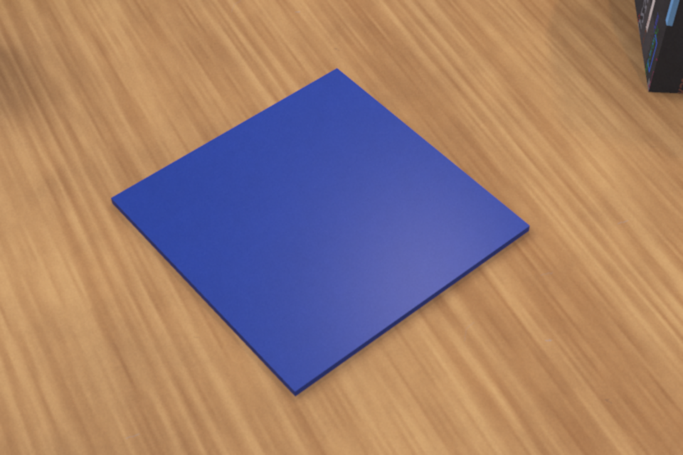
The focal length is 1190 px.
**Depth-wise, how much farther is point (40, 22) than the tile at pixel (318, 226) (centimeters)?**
Point (40, 22) is farther by 7.4 cm.

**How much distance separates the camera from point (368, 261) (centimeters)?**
40.8 cm, roughly.

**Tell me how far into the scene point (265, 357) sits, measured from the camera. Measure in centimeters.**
The camera is 38.3 cm from point (265, 357).

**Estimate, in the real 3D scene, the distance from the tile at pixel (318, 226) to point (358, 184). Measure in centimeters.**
Around 2.4 cm.

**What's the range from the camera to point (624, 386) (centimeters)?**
The depth is 37.9 cm.

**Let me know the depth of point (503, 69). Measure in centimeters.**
Roughly 47.3 cm.

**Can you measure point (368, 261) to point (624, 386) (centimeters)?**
Around 9.4 cm.

